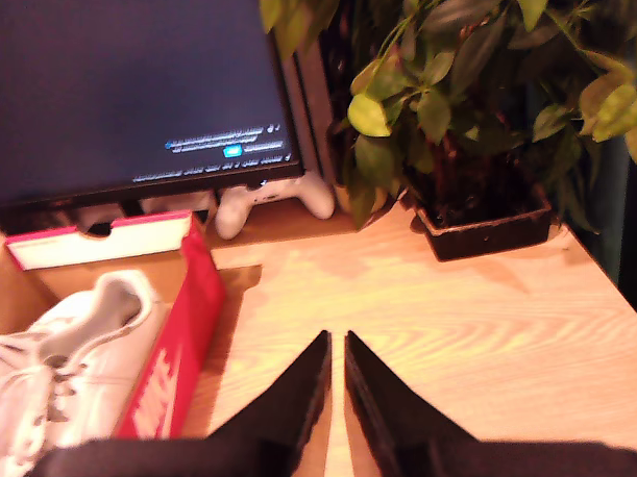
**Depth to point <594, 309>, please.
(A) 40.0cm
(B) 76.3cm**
(A) 40.0cm

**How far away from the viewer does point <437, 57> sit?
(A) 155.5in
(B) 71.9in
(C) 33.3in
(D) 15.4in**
(D) 15.4in

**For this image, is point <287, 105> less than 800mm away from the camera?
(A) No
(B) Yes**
(B) Yes

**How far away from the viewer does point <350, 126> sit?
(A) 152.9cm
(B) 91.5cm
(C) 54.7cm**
(C) 54.7cm

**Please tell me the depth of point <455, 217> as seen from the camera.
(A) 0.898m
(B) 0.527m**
(B) 0.527m

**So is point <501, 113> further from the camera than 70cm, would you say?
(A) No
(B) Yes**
(A) No

